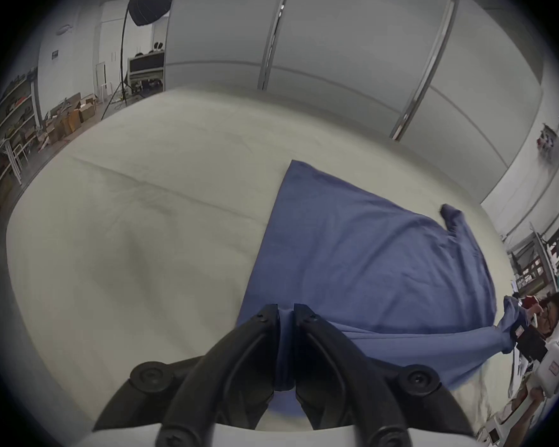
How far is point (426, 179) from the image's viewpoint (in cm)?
49.5

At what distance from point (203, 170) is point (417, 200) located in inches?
18.99

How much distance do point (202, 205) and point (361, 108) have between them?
1.26 meters

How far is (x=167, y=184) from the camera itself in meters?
0.24

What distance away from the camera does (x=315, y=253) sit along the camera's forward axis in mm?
214

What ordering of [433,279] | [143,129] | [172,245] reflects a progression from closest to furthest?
1. [172,245]
2. [433,279]
3. [143,129]

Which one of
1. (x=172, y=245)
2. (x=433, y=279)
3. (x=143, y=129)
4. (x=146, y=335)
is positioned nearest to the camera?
(x=146, y=335)

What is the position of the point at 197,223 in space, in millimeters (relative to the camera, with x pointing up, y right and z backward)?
(1, -102, -208)

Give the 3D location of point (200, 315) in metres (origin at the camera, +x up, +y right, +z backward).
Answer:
(-0.087, -0.076, -0.147)

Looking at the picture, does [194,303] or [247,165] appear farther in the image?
[247,165]

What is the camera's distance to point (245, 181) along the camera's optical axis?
10.68 inches

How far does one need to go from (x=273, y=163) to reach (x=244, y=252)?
7.34 inches

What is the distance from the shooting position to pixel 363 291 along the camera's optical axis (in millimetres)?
192

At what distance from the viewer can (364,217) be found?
26.9cm

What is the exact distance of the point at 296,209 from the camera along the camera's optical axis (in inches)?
9.90

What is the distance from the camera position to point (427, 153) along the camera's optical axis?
0.99 m

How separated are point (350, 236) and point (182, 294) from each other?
221 mm

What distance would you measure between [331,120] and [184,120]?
515mm

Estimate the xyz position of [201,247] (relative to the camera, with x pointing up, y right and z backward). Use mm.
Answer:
(-27, -88, -190)

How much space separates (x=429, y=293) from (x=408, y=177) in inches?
15.10

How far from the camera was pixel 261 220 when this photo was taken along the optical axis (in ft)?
0.76

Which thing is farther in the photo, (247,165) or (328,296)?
(247,165)
